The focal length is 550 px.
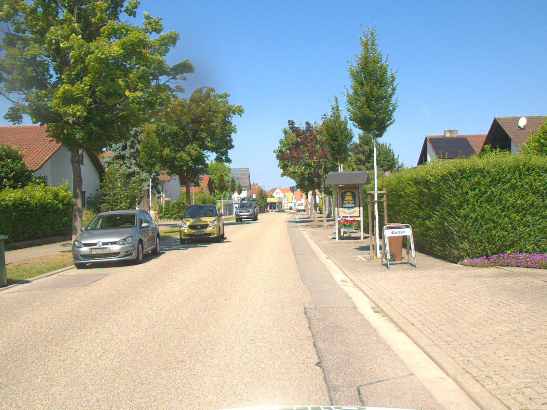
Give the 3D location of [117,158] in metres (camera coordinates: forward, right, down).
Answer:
(45.85, -12.82, -3.64)

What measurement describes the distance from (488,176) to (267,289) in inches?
238

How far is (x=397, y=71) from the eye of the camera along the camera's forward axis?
15003mm

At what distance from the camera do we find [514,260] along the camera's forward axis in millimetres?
12286

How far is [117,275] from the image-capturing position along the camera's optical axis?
12.9 metres

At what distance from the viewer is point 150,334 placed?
661cm

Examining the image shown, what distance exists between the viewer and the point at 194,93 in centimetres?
3998

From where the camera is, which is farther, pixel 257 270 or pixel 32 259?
pixel 32 259

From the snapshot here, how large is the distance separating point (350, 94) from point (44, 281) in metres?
8.86

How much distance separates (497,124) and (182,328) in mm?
49990

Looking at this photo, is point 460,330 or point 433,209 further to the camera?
point 433,209

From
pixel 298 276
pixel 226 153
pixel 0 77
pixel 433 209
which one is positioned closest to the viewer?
pixel 298 276

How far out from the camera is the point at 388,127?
50.2 ft

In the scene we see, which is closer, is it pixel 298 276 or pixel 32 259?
pixel 298 276

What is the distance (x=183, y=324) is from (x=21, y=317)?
111 inches

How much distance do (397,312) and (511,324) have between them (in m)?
1.58

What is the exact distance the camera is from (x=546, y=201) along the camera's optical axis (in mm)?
12602

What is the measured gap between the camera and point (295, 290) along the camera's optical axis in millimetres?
9869

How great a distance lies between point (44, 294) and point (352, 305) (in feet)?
19.1

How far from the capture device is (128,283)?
1136 cm

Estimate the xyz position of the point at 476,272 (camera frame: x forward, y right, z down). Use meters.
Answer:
(11.29, 4.20, 1.34)

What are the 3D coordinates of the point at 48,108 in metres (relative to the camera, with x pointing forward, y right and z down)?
(17.96, -7.22, -2.95)

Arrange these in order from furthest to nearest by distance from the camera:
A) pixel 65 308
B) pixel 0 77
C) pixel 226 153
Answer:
pixel 226 153 → pixel 0 77 → pixel 65 308
